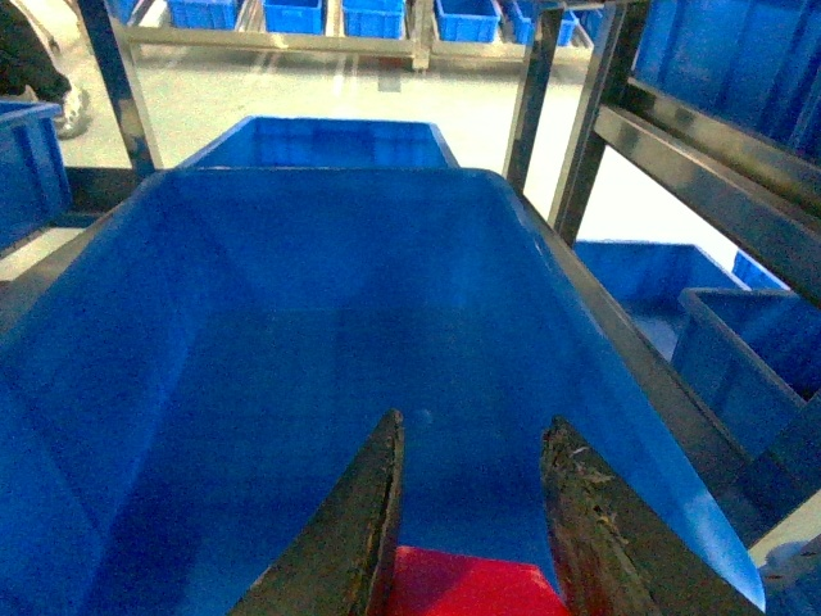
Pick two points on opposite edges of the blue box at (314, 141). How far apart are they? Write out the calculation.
True size ≈ 33.4 cm
Edge pixels: (213, 141), (445, 142)
Size in pixels = √((445 − 213)² + (142 − 141)²) = 232 px
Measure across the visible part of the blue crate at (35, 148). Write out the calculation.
True size ≈ 19.7 cm
Edge pixels: (35, 104), (35, 229)
Size in pixels = 229 − 104 = 125 px
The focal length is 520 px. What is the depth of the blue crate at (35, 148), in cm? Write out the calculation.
Distance = focal length × true size / size in pixels = 520 × 19.7 / 125 = 82.0 cm
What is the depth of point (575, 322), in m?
0.308
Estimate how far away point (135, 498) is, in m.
0.368
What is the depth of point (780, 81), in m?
0.572
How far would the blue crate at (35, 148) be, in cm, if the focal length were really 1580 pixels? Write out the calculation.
Distance = focal length × true size / size in pixels = 1580 × 19.7 / 125 = 249.0 cm
